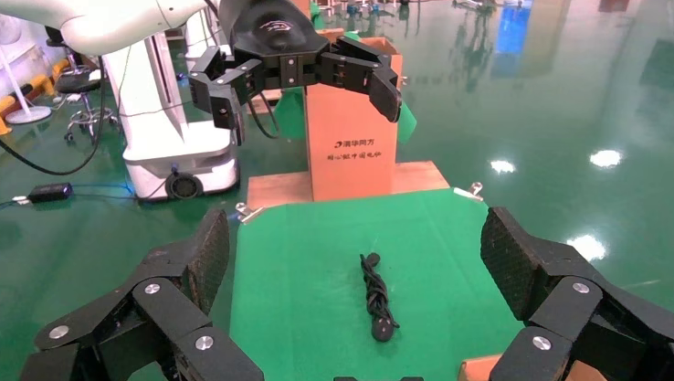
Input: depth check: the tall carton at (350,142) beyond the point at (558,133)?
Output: No
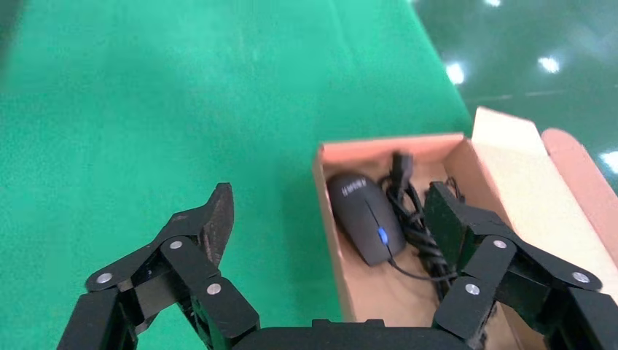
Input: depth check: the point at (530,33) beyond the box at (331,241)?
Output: Yes
